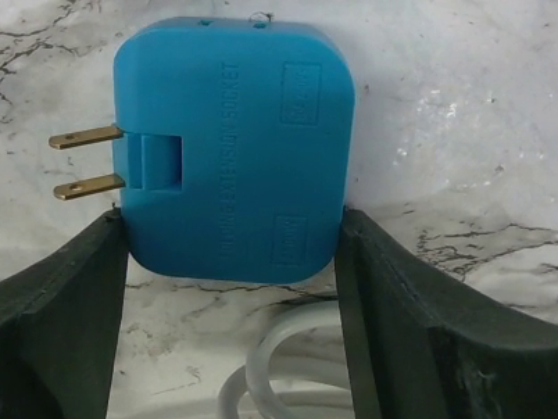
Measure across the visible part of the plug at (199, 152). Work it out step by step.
Actual size ~ 6.4 cm
Opposite edges: (192, 278), (208, 20)
Size in pixels = sqrt((208 - 192)**2 + (278 - 20)**2) = 258 px
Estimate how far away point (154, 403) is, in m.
0.181
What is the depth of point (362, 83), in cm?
13.7
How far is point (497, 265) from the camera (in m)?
0.155
